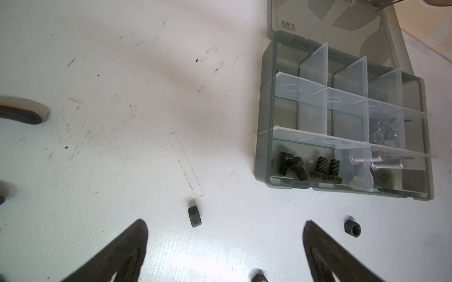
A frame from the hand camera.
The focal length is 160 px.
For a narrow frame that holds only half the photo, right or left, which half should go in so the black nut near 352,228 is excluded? Left
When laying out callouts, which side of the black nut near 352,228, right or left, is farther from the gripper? Right
